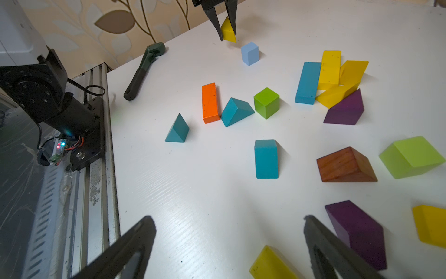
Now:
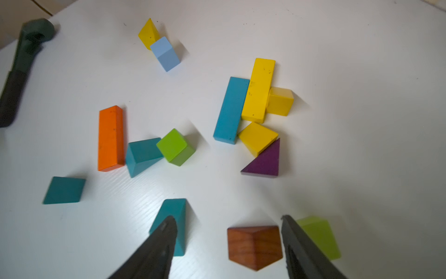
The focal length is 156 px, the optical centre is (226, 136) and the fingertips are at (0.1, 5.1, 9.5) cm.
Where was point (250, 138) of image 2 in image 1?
[328, 97]
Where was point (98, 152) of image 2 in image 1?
[202, 109]
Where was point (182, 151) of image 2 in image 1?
[274, 100]
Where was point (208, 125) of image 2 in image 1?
[289, 92]
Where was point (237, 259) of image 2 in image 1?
[332, 175]
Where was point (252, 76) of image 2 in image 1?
[323, 60]
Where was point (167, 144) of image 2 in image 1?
[262, 96]
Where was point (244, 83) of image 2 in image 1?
[317, 64]
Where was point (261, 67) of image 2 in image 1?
[330, 54]
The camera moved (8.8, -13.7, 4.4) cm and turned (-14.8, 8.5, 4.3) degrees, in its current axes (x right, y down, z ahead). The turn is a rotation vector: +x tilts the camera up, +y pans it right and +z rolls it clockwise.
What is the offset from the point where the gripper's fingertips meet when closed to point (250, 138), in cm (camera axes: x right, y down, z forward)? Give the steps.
In image 1: (328, 97)
Lens distortion: small
With the camera's turn undone = (328, 97) rotated by (14.8, -8.5, -4.3) degrees = (302, 48)
Shift in y = 48 − 138 = -90 px
Pixels from centre = 48 − 136 = -88 px
Depth = (focal length × move down − pixels from centre × move ahead) ÷ shift = (156 × (-13.7) − (-88) × 4.4) ÷ (-90) = (-2137.2 − (-387.2)) ÷ (-90) = -1750 ÷ (-90) = 19.4 cm
Right of the camera = (x − centre x) × depth ÷ focal length = (250 − 226) × 19.4 ÷ 156 = 3.0 cm
Down from the camera = (y − centre y) × depth ÷ focal length = (138 − 136) × 19.4 ÷ 156 = 0.2 cm
From the fingertips = (right, down, depth) − fingertips = (3.0, 0.2, 19.4) − (0.1, 5.1, 9.5) = (2.9, -4.9, 9.9) cm
Between the fingers? no
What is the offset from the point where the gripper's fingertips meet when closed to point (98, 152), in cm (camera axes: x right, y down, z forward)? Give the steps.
In image 1: (202, 109)
Lens distortion: small
With the camera's turn undone = (202, 109) rotated by (14.8, -8.5, -4.3) degrees = (170, 66)
Shift in y = 66 − 152 = -86 px
Pixels from centre = 66 − 136 = -70 px
Depth = (focal length × move down − pixels from centre × move ahead) ÷ shift = (156 × (-13.7) − (-70) × 4.4) ÷ (-86) = (-2137.2 − (-308)) ÷ (-86) = -1829.2 ÷ (-86) = 21.3 cm
Right of the camera = (x − centre x) × depth ÷ focal length = (98 − 226) × 21.3 ÷ 156 = -17.5 cm
Down from the camera = (y − centre y) × depth ÷ focal length = (152 − 136) × 21.3 ÷ 156 = 2.2 cm
From the fingertips = (right, down, depth) − fingertips = (-17.5, 2.2, 21.3) − (0.1, 5.1, 9.5) = (-17.6, -2.9, 11.8) cm
Between the fingers? no
